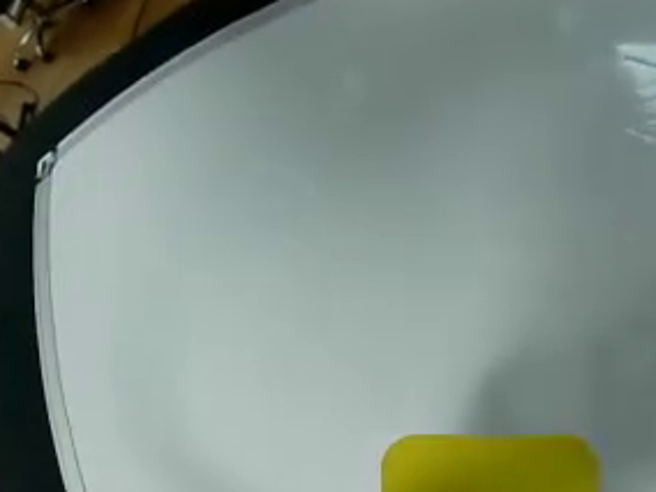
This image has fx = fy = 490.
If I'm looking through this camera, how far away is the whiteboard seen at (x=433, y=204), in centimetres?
~19.1cm
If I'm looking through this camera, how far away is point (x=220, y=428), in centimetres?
~19.2cm
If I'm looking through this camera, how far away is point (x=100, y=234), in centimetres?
~25.5cm
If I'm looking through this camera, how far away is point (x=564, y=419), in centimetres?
~14.7cm
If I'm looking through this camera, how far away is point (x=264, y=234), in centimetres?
~21.3cm
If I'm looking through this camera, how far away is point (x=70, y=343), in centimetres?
~24.1cm
